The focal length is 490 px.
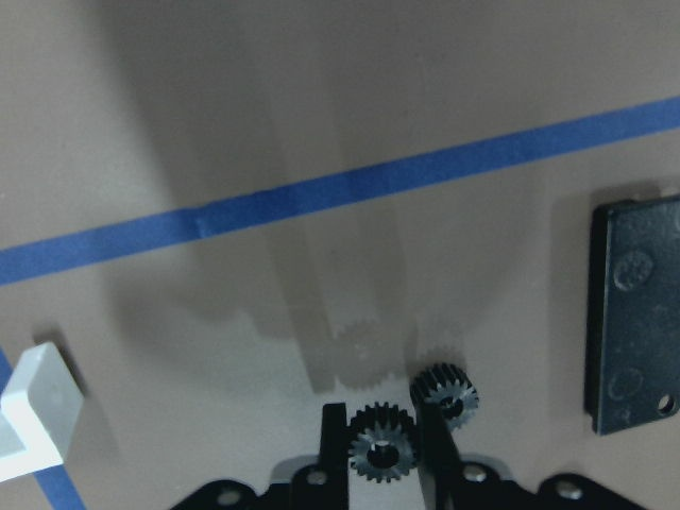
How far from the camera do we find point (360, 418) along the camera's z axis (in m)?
0.15

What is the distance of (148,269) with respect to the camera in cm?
14.3

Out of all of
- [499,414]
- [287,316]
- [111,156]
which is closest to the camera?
[111,156]

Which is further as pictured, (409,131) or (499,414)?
(499,414)

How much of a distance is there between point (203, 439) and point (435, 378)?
3.19 inches

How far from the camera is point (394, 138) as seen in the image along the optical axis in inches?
5.61

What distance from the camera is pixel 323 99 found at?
135 millimetres

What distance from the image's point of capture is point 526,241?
0.529ft

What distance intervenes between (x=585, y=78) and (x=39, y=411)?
0.18m

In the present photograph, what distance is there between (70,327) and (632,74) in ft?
0.60

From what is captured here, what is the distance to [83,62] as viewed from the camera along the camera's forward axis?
12.2 centimetres

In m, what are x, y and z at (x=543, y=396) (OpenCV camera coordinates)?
(0.076, 0.053, 0.186)

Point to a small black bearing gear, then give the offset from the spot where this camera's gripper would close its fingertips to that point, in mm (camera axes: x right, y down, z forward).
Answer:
(380, 446), offset (-1, -1, -13)

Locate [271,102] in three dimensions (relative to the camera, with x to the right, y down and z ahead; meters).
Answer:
(-0.019, -0.042, 0.133)

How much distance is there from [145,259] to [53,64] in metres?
0.06

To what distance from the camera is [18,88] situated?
0.12 meters

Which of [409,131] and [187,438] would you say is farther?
[187,438]

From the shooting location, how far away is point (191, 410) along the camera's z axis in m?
0.16
